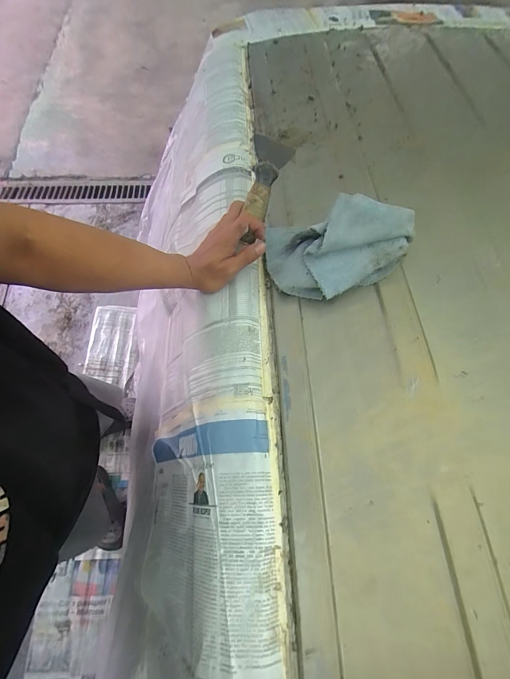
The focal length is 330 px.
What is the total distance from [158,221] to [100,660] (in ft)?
4.554

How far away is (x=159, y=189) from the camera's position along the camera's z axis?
3.611ft

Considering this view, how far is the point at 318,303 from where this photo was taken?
1.537ft

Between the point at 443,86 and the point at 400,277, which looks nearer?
the point at 400,277

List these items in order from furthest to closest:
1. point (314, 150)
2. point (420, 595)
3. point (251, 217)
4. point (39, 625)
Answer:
point (39, 625)
point (314, 150)
point (251, 217)
point (420, 595)

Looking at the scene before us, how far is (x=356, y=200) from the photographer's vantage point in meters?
0.444

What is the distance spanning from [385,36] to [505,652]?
1.238 m

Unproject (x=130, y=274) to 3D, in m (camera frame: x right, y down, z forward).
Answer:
(-0.158, -0.083, 0.417)

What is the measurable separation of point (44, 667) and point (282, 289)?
137.0 cm

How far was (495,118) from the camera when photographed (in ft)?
2.517

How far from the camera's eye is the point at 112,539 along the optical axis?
3.483 ft

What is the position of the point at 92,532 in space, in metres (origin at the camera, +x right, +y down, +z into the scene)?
(-0.320, 0.380, 0.644)

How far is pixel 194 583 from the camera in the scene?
0.362m

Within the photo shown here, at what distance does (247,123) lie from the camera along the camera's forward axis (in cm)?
69.5

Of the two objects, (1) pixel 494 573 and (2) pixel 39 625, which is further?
(2) pixel 39 625

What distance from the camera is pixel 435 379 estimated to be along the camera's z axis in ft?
1.357

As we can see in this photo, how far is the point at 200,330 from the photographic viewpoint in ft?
1.601

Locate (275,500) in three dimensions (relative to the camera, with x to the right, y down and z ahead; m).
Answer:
(0.024, 0.183, 0.371)

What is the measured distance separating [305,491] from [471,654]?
0.199 m

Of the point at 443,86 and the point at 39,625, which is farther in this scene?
the point at 39,625

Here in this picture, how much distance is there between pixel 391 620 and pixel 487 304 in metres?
0.399

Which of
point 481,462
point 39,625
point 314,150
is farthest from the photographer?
point 39,625

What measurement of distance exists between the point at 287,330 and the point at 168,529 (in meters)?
0.320
